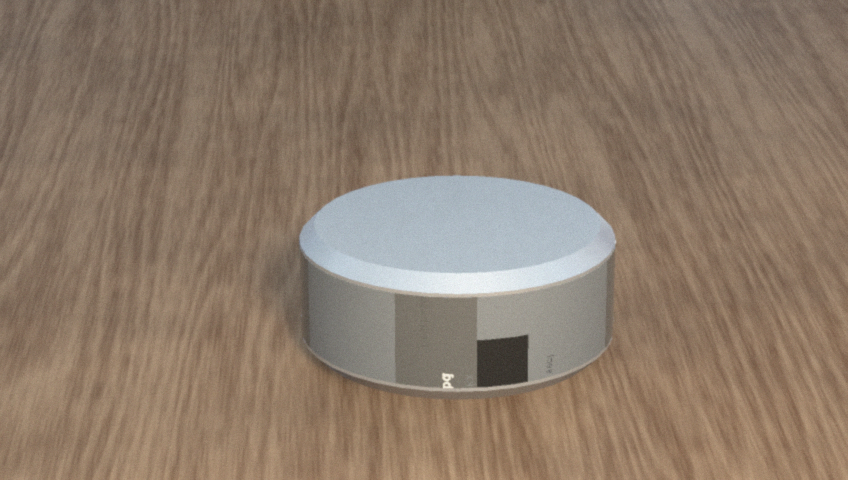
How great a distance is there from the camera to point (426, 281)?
0.595 meters

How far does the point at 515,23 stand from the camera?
95.7 cm

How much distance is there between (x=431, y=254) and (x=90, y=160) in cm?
21.9

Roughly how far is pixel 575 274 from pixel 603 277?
15 millimetres

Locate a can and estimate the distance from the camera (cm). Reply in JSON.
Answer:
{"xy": [457, 286], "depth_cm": 59.4}

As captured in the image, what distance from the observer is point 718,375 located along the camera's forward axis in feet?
2.039

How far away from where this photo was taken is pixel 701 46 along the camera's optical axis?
92.3cm

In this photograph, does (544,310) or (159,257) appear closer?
(544,310)

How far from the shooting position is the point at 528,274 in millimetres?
598

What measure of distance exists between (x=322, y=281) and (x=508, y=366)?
54mm

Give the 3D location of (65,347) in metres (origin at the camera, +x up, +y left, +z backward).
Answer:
(-0.029, 0.098, -0.641)

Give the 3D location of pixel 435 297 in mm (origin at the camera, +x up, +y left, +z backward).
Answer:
(-15, -3, -594)

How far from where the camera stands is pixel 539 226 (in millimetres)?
627

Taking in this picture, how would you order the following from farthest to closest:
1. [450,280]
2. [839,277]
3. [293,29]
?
[293,29] → [839,277] → [450,280]

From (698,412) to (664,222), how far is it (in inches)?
5.61

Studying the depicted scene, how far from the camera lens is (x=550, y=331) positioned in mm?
604

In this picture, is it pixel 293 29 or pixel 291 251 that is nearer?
pixel 291 251

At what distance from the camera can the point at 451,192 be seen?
0.654 meters
